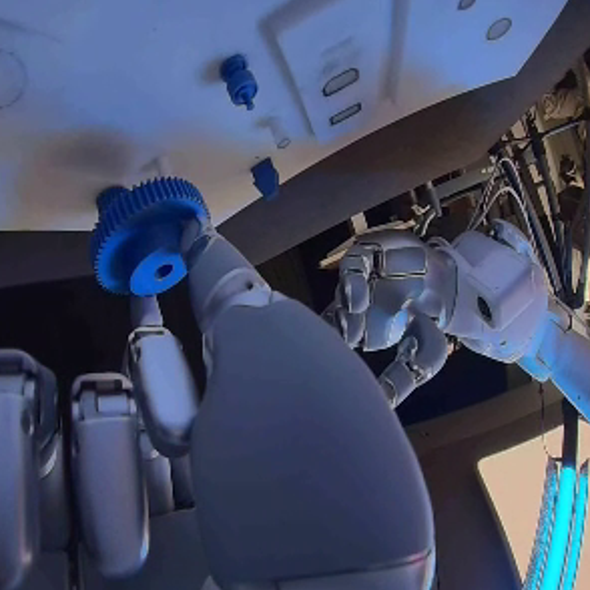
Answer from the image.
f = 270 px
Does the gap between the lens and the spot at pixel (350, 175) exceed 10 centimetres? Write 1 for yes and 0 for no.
1
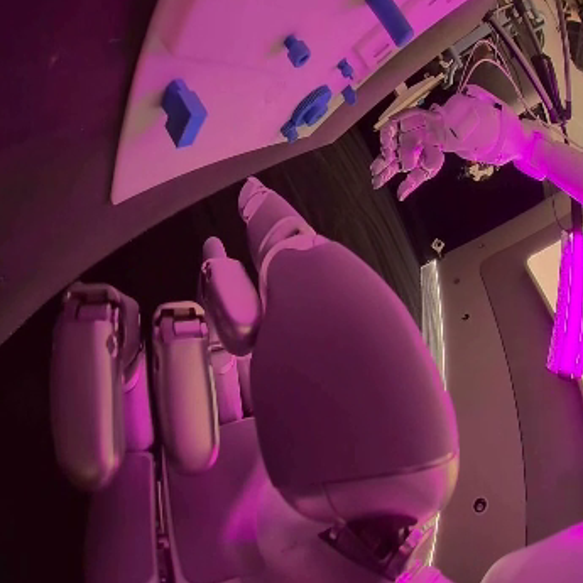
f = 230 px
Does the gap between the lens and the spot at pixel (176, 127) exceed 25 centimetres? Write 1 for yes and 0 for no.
0
